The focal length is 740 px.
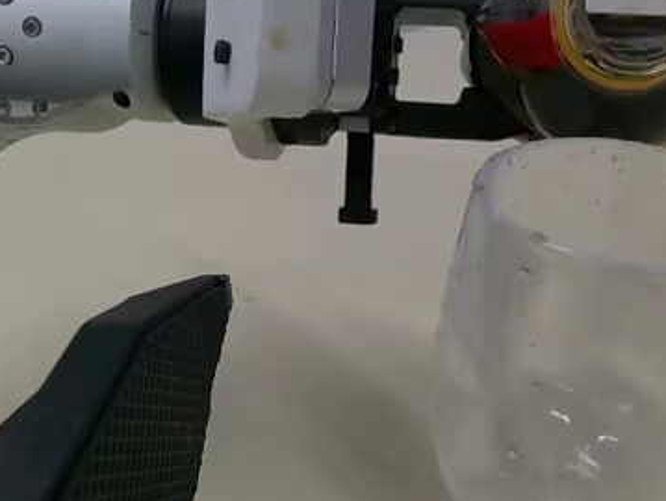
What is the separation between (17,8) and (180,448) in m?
0.20

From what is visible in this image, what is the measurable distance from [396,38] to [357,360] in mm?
190

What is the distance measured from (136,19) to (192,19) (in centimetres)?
1.8

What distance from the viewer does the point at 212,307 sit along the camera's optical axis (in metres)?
0.10

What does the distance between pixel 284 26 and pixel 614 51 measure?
0.08m

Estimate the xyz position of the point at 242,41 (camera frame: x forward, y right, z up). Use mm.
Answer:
(187, -23, 53)

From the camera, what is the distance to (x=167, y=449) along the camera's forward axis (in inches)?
3.18

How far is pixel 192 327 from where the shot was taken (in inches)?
3.58

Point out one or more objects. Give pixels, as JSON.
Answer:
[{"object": "dark drink", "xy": [642, 112]}]

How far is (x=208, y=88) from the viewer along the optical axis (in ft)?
0.69

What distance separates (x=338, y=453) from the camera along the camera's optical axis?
326 mm

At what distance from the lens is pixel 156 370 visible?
0.258 feet

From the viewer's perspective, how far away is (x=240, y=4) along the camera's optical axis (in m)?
0.19

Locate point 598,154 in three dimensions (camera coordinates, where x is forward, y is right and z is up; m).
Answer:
(0.177, 0.066, 0.024)

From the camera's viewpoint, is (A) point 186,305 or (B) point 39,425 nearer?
(B) point 39,425

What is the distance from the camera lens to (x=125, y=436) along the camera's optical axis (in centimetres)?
7.1
